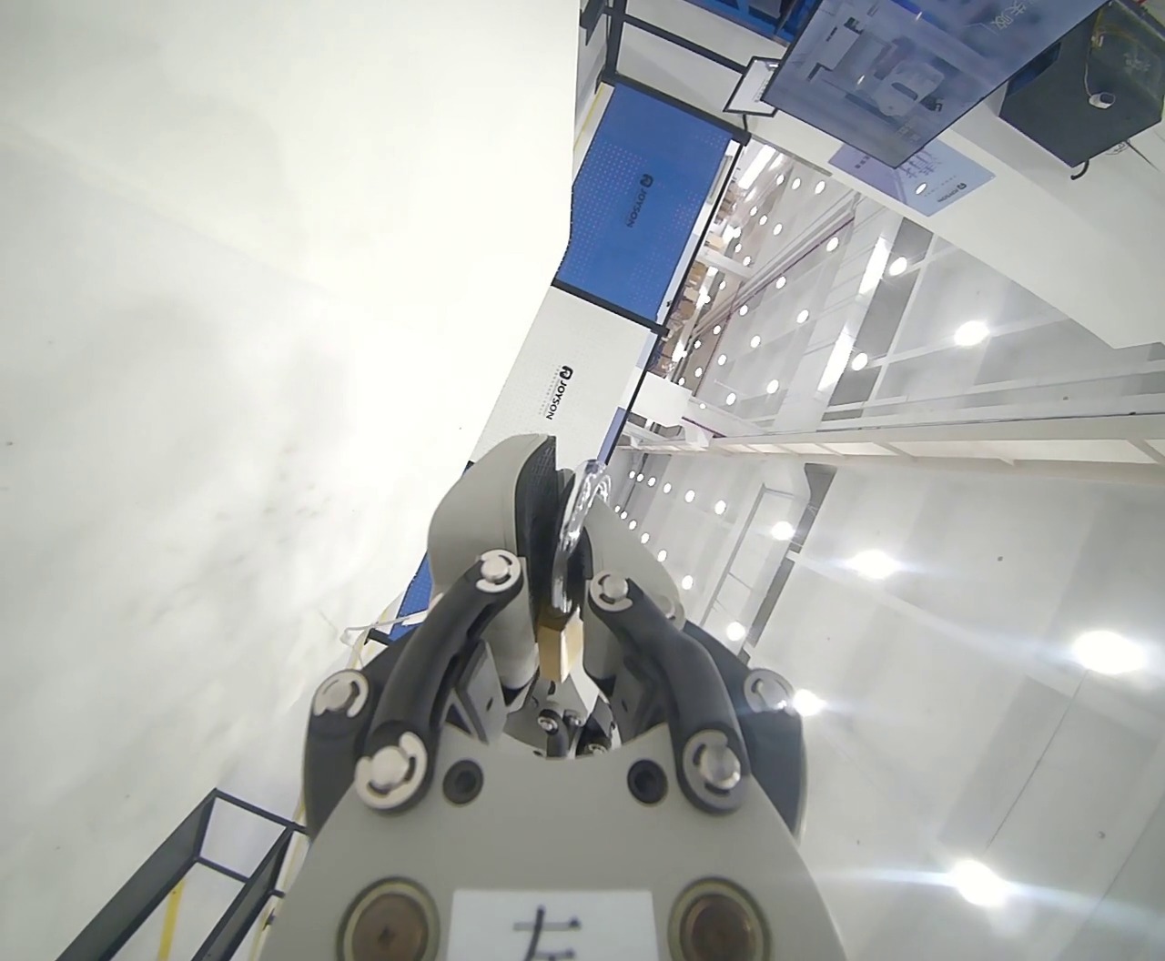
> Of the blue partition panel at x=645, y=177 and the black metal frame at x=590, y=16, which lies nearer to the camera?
The black metal frame.
